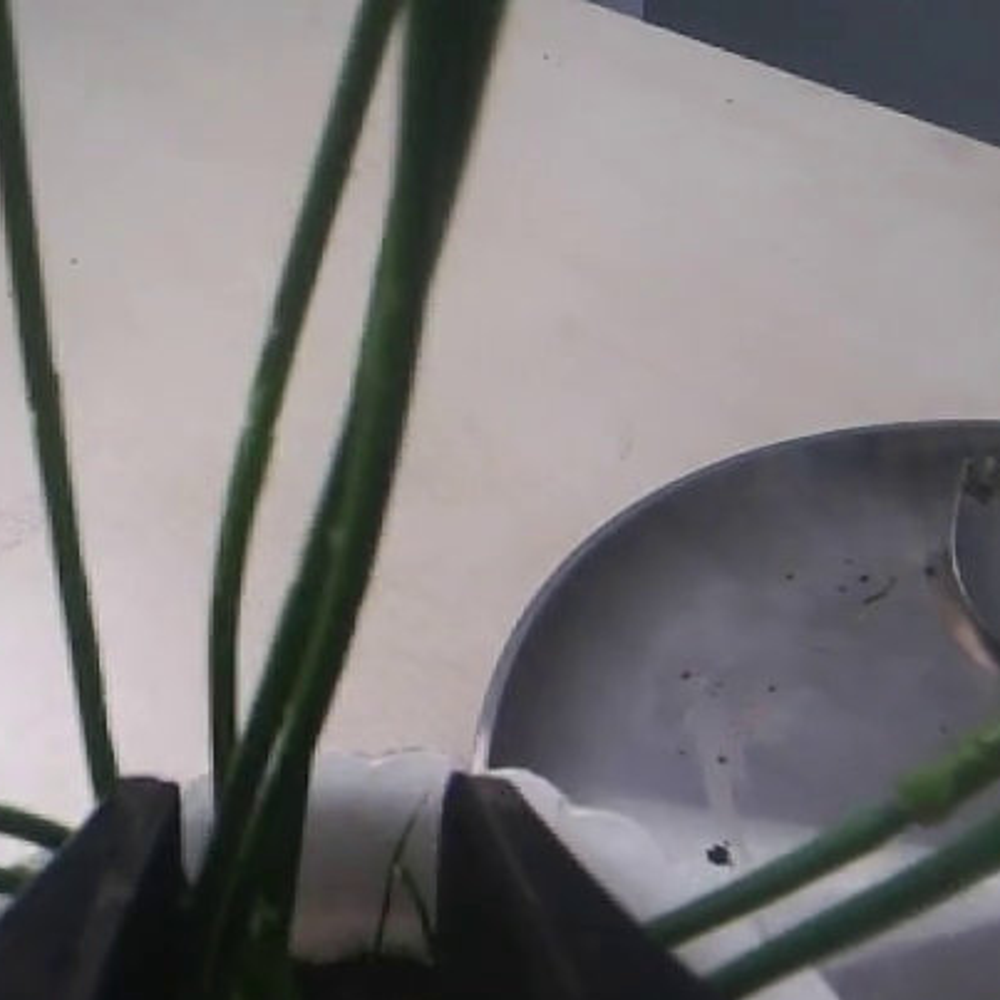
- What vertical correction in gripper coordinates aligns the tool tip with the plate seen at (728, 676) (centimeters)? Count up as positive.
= -4.6
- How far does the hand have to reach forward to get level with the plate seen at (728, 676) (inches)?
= 5.2
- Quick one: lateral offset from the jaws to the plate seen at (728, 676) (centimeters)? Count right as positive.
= 8.9
